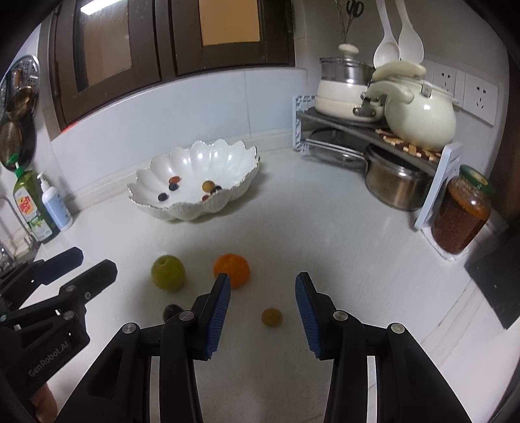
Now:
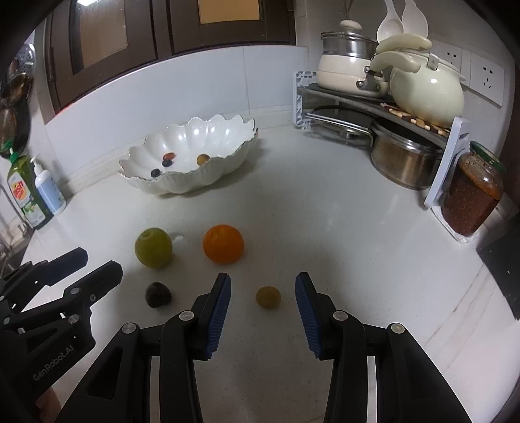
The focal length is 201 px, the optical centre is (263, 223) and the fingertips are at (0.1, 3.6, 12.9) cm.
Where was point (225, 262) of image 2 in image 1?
[233, 286]
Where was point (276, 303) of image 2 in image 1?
[278, 322]
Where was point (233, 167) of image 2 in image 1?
[238, 195]
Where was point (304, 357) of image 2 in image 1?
[303, 367]
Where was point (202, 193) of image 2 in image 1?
[209, 220]
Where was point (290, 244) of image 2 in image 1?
[290, 269]
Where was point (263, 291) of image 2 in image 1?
[267, 312]
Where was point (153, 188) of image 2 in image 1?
[164, 215]
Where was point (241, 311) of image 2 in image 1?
[248, 329]
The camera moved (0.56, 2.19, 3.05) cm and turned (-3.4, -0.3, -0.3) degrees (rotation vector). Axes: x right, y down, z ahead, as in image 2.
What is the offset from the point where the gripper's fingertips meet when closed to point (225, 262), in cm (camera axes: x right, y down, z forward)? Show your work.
Same point in image 1: (233, 286)
Lens distortion: too large to triangulate
Estimated depth: about 21.2 cm
Right of the camera = (x - centre x) * depth / focal length = (225 - 263) * 21.2 / 201 = -4.0 cm
Down from the camera = (y - centre y) * depth / focal length = (262 - 223) * 21.2 / 201 = 4.1 cm
From the fingertips = (right, down, depth) - fingertips = (-4.0, 4.1, 21.2) - (0.1, 3.6, 12.9) = (-4.1, 0.5, 8.3) cm
Between the fingers? no
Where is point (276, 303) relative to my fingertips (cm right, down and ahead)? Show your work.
Same point in image 1: (278, 322)
Lens distortion: small
With the camera's turn undone = (278, 322) rotated by (3.4, 0.3, 0.3) degrees = (278, 308)
Disparity in y = 308 - 303 = 5 px, too small to triangulate
Estimated depth: about 17.4 cm
Right of the camera: about 1.2 cm
Down from the camera: about 7.4 cm
From the fingertips = (right, down, depth) - fingertips = (1.2, 7.4, 17.4) - (0.1, 3.6, 12.9) = (1.1, 3.8, 4.5) cm
Between the fingers? no
